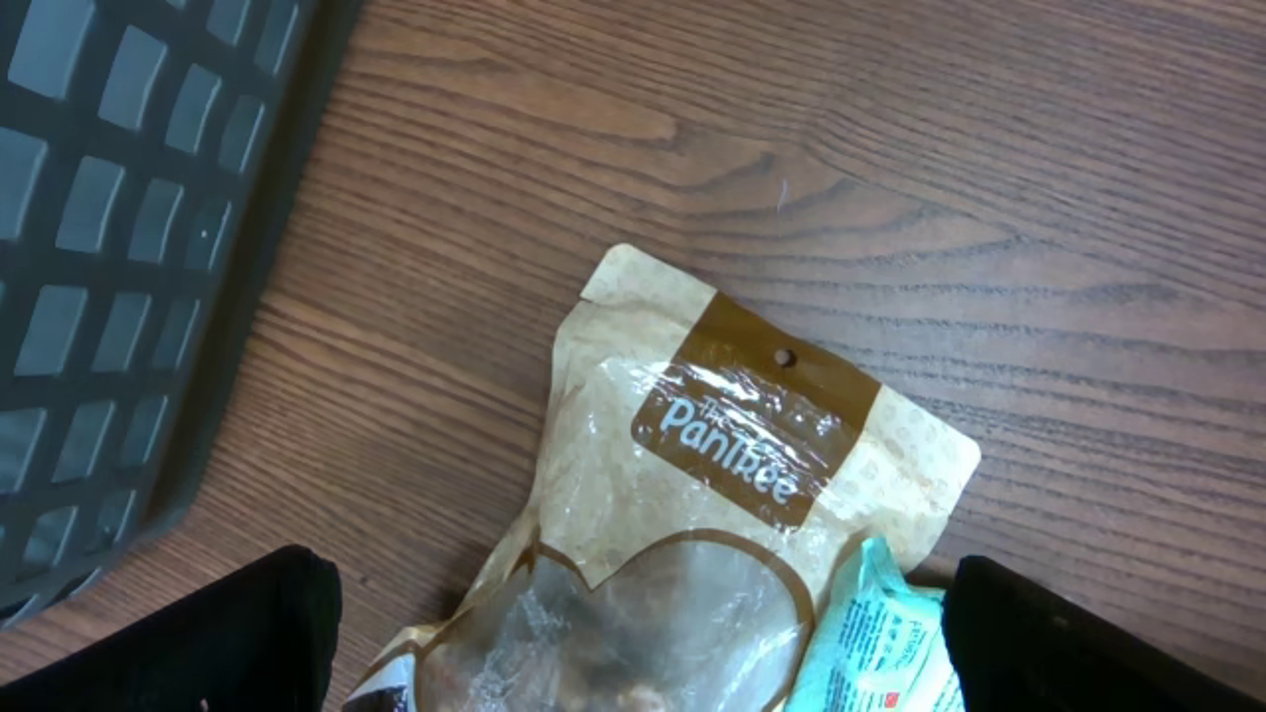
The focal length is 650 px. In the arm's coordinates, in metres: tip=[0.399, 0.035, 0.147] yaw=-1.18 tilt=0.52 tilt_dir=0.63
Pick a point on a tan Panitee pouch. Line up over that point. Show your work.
Tan Panitee pouch: at (736, 455)
Going straight down, the gripper lands at: (681, 471)
Error right in the picture ≈ 0.019 m
Error up in the picture ≈ 0.005 m
Picture right, in the arm's axes = (cos(yaw), sin(yaw)) = (cos(-1.18), sin(-1.18)) = (0.381, -0.925)
Picture up, in the arm's axes = (-sin(yaw), cos(yaw)) = (0.925, 0.381)
Move = error right * picture right + error up * picture up = 0.019 * (0.381, -0.925) + 0.005 * (0.925, 0.381) = (0.012, -0.016) m
Goal = tip + move = (0.399, 0.035) + (0.012, -0.016) = (0.411, 0.019) m
Length of the move = sqrt(0.012^2 + (-0.016)^2) = 0.02000 m
Lined up before the move (within 0.02 m)? 0.02000 >= 0.02, so no
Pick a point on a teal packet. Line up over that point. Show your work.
Teal packet: at (877, 665)
Going straight down, the gripper lands at: (681, 471)
Error right in the picture ≈ 0.064 m
Error up in the picture ≈ -0.060 m
Picture right, in the arm's axes = (cos(yaw), sin(yaw)) = (cos(-1.18), sin(-1.18)) = (0.381, -0.925)
Picture up, in the arm's axes = (-sin(yaw), cos(yaw)) = (0.925, 0.381)
Move = error right * picture right + error up * picture up = 0.064 * (0.381, -0.925) + (-0.060) * (0.925, 0.381) = (-0.031, -0.082) m
Goal = tip + move = (0.399, 0.035) + (-0.031, -0.082) = (0.368, -0.047) m
Length of the move = sqrt((-0.031)^2 + (-0.082)^2) = 0.088 m
Lined up before the move (within 0.02 m)? 0.088 >= 0.02, so no
